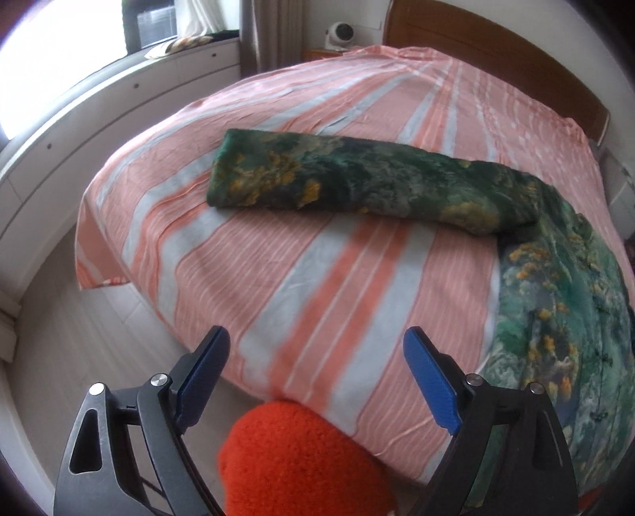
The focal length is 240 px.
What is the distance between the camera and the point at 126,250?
237mm

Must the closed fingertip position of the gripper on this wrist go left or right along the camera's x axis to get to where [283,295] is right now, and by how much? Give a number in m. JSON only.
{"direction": "left", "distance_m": 0.026}

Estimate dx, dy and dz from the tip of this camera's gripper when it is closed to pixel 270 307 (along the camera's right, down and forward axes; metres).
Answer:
(-0.037, -0.001, 0.069)

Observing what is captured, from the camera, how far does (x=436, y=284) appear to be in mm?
223

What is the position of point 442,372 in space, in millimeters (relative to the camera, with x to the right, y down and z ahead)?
(46, 38, 75)

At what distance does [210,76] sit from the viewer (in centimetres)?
128.4

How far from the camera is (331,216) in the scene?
25.8cm

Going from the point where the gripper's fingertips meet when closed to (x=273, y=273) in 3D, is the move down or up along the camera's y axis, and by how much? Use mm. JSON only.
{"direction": "up", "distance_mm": 29}

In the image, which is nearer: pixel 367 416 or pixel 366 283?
pixel 367 416

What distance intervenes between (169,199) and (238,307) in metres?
0.161

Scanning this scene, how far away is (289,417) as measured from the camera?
6.23 inches

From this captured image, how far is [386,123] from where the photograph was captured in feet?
1.325

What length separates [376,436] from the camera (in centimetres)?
15.4

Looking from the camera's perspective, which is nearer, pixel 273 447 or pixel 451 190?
pixel 273 447

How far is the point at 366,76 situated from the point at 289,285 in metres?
0.744

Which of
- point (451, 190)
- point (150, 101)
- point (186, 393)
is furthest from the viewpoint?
point (150, 101)

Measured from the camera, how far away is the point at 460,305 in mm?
212

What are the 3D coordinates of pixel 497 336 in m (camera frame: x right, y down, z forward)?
(0.171, 0.065, 0.178)

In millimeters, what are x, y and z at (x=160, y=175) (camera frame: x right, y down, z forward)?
(-204, -120, 261)

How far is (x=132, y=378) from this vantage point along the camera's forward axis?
2.069 feet

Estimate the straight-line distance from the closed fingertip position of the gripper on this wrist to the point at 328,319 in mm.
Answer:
70

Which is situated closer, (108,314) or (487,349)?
(487,349)

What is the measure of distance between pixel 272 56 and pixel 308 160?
2012 mm

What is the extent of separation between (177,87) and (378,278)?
1784 millimetres

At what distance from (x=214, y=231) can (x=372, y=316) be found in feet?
0.560

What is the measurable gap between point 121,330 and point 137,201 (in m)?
0.782

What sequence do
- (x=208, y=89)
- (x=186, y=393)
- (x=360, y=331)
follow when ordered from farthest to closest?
(x=208, y=89)
(x=360, y=331)
(x=186, y=393)
